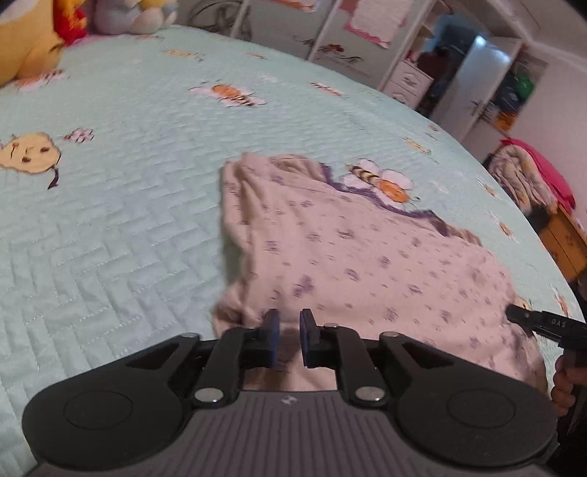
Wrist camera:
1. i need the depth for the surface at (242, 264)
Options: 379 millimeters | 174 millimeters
174 millimeters
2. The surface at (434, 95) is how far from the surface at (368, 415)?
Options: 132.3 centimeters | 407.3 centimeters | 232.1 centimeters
407.3 centimeters
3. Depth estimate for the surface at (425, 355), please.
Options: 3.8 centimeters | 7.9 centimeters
7.9 centimeters
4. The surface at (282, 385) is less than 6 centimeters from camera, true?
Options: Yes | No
No
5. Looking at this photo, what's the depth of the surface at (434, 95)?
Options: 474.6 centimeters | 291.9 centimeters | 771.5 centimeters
291.9 centimeters
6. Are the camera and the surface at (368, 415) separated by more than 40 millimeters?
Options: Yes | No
Yes
